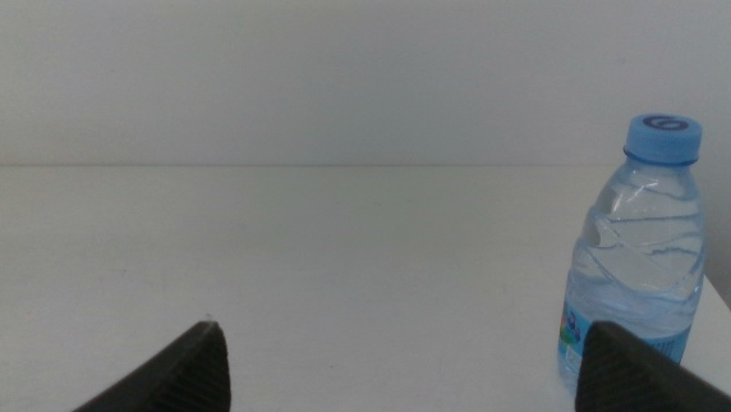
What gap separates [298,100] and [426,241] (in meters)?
0.230

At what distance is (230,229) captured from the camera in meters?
0.508

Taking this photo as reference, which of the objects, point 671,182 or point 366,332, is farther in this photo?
point 366,332

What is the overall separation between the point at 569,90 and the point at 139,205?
439 millimetres

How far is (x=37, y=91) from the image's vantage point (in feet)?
2.102

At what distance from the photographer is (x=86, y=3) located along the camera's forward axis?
590 mm

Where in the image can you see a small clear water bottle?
(640,248)

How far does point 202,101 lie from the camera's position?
630 mm

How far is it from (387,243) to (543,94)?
0.248 m

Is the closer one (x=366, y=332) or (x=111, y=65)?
(x=366, y=332)

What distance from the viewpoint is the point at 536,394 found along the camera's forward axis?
1.099 feet

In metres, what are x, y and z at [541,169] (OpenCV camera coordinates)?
(0.188, -0.039, 0.618)

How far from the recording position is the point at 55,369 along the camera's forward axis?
358mm

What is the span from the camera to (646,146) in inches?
10.09

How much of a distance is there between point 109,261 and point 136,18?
0.269 metres

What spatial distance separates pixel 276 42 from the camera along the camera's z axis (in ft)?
1.945

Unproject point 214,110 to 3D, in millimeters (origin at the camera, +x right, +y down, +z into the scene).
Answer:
(-165, -104, 634)

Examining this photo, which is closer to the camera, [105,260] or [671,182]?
[671,182]
